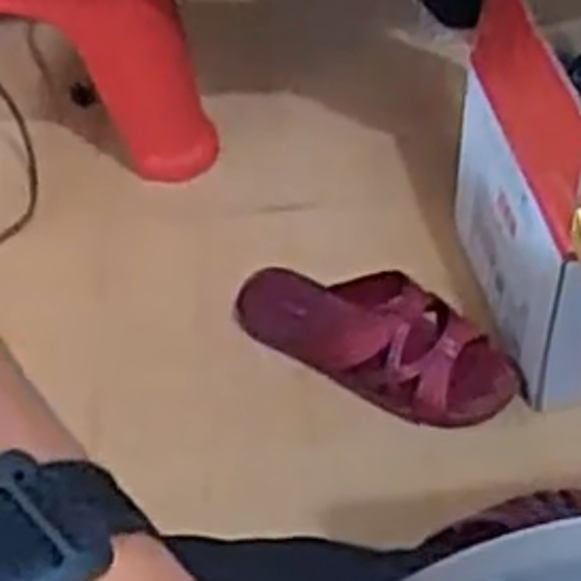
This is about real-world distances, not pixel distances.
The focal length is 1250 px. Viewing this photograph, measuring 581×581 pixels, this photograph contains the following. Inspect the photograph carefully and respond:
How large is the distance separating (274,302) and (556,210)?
0.283 m

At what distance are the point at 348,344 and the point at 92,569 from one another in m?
0.732

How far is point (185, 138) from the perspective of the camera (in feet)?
3.634

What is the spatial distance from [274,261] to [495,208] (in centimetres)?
21.1

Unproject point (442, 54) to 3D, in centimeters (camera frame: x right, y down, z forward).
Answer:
(15.1, -23.6, 122.9)

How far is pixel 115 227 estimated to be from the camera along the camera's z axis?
3.679 feet

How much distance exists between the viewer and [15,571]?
263mm

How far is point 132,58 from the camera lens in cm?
103.4

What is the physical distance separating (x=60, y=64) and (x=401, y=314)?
46.6 cm

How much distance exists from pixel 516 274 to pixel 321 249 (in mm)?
190

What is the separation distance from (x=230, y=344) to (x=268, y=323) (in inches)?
1.41

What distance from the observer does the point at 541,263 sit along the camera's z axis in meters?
0.865

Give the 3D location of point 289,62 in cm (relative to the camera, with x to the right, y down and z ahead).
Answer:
(-0.1, -24.2, 132.2)

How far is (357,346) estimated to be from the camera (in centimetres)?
99.7

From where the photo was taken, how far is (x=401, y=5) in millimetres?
1201

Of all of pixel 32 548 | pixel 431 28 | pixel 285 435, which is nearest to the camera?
pixel 32 548

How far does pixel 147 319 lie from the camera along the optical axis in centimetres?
106.6

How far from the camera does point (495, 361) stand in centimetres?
98.4

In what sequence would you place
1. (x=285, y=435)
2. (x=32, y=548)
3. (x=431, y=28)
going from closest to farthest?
(x=32, y=548), (x=285, y=435), (x=431, y=28)

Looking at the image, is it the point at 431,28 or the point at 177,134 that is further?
the point at 431,28

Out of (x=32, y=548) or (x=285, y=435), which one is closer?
(x=32, y=548)

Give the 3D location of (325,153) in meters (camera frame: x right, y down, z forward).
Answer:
(0.031, -0.120, 1.093)
